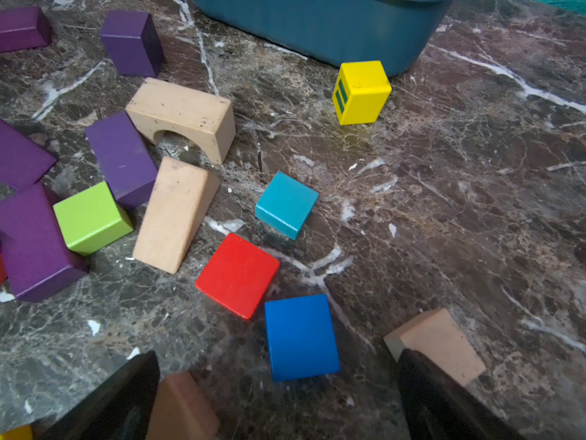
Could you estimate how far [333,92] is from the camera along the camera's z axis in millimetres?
201

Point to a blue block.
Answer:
(299, 338)

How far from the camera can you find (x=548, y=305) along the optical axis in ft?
0.518

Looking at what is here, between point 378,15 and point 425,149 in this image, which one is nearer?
point 378,15

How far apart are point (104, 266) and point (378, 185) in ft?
0.597

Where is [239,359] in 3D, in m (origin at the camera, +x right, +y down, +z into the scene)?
(-0.028, 0.068, 0.126)

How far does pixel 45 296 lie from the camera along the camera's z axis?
0.403ft

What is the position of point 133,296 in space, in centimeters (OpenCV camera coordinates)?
(-9.0, 4.0, 13.1)

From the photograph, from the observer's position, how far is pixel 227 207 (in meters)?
0.159

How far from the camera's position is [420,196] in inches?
7.05

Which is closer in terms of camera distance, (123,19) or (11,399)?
(11,399)

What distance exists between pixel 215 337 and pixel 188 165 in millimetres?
91

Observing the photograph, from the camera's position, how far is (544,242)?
17.5 cm

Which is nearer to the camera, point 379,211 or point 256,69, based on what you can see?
point 379,211

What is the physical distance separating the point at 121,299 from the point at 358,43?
8.93 inches

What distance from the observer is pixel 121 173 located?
14.4cm

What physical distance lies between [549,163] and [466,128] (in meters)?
0.062

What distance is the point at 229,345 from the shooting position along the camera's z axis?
0.418 feet

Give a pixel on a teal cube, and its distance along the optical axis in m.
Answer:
(286, 204), 0.149 m
